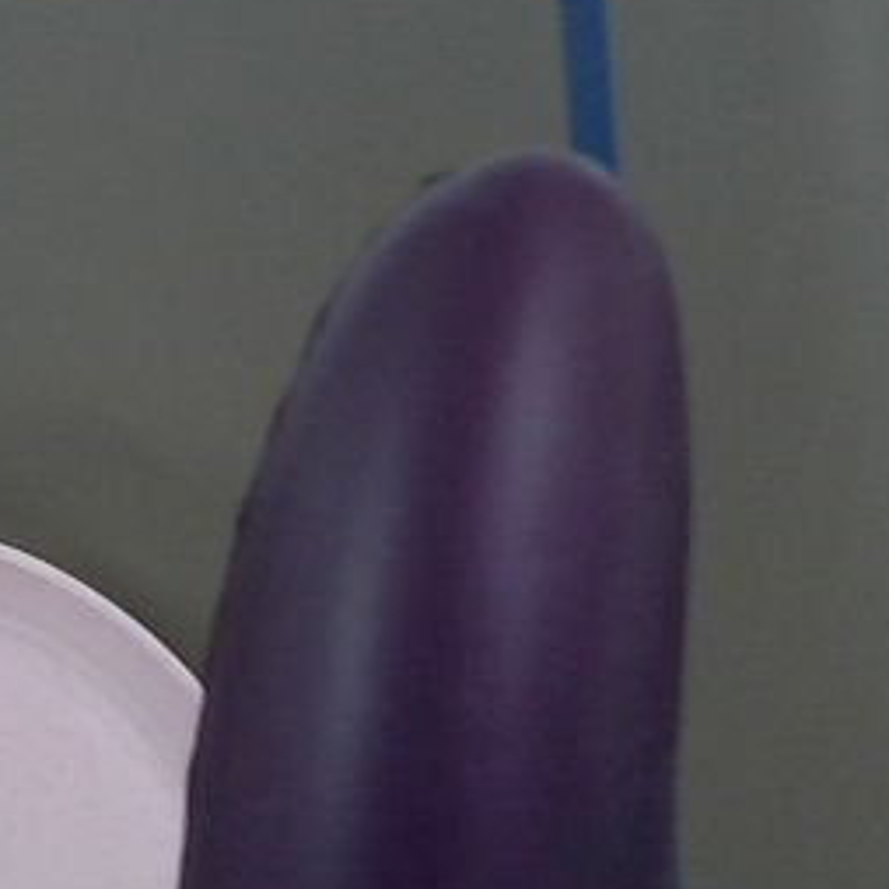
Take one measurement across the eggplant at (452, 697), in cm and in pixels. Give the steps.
True size ≈ 3.9 cm
Opposite edges: (203, 688), (682, 706)
Size in pixels = sqrt((682 - 203)^2 + (706 - 688)^2) = 479 px
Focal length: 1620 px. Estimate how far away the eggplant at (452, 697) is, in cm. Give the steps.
Depth = focal length * true size / size in pixels = 1620 * 3.9 / 479 = 13.2 cm
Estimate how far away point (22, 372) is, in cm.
37.3
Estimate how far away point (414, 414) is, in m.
0.129
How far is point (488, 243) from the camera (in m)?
0.139
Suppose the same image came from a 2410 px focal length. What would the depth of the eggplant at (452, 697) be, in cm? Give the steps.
Depth = focal length * true size / size in pixels = 2410 * 3.9 / 479 = 19.6 cm
